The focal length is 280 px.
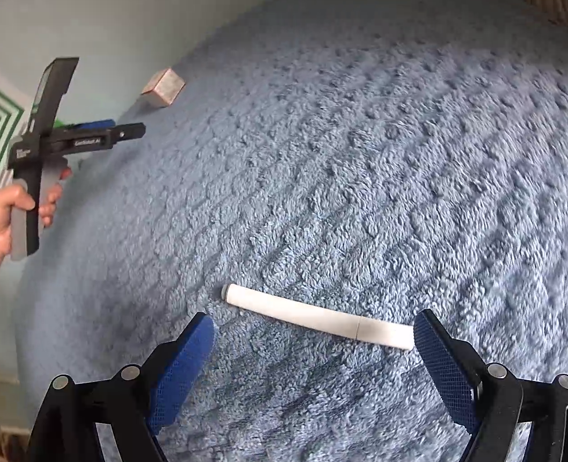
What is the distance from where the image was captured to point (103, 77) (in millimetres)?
377

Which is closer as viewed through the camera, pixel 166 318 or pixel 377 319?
pixel 377 319

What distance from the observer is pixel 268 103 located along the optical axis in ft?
0.856

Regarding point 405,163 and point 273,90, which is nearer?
point 405,163

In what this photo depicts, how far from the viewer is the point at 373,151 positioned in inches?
7.46

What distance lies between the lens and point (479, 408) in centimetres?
5.2

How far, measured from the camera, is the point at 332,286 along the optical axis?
17.3cm

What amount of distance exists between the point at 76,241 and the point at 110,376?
0.825ft

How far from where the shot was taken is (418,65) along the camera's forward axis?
200 mm

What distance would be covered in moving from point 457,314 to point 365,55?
25.1 cm

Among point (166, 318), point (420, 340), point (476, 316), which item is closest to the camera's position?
point (420, 340)

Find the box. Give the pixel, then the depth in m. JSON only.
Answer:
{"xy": [164, 87], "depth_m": 0.353}

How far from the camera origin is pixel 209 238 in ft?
0.741

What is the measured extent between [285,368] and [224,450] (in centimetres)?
8.9

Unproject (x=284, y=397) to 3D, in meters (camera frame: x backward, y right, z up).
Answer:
(-0.158, -0.002, -0.108)

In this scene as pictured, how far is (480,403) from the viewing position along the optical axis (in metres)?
0.054

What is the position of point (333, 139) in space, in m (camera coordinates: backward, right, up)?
(-0.208, 0.038, 0.073)

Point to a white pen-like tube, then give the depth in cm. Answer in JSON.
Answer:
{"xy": [319, 316], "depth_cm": 16.2}

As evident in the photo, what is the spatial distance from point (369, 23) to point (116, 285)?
1.394ft
